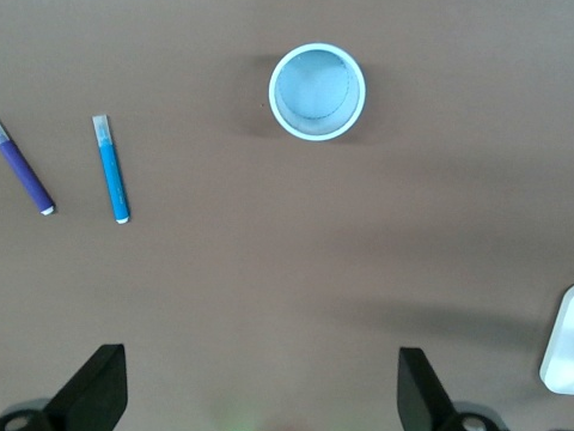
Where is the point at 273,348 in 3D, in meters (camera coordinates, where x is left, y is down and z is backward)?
(0.019, 0.183, -0.649)

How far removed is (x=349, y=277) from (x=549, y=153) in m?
0.285

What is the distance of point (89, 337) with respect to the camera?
25.59 inches

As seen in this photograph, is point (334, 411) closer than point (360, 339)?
No

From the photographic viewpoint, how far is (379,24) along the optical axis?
19.36 inches

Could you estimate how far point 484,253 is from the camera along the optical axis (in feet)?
1.928

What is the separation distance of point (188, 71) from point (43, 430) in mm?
463

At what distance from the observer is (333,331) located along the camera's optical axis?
63.6 centimetres

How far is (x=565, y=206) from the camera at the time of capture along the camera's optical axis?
562mm

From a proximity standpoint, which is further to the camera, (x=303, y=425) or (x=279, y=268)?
(x=303, y=425)

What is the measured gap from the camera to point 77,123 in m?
0.542

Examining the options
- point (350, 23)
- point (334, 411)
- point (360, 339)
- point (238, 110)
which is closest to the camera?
point (350, 23)

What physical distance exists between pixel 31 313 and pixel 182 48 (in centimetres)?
41.3

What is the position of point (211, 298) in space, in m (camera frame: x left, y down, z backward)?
(0.100, 0.110, -0.623)

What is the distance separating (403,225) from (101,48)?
1.349ft

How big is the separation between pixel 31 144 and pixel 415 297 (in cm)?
51.6

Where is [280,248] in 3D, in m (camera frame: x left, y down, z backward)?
(0.008, 0.041, -0.594)

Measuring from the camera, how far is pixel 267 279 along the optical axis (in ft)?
2.001

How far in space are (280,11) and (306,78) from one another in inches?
3.02

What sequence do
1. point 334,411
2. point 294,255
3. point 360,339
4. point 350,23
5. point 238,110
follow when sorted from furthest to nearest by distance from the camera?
point 334,411, point 360,339, point 294,255, point 238,110, point 350,23

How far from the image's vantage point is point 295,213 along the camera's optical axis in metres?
0.576

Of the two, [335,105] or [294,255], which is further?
[294,255]

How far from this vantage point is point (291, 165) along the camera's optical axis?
553mm
